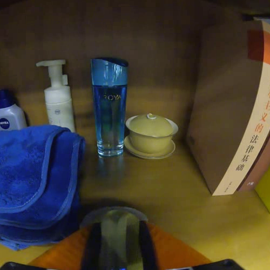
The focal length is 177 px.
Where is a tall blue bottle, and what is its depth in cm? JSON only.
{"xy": [109, 106], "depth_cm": 25.8}
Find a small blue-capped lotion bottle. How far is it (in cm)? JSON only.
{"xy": [7, 112], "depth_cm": 27.1}
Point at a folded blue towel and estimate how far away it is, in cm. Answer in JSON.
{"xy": [18, 184], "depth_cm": 15.7}
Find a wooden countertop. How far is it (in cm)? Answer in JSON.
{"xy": [199, 209], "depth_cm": 21.2}
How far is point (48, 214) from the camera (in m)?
0.153
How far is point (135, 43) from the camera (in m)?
0.243
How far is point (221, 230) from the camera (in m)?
0.178
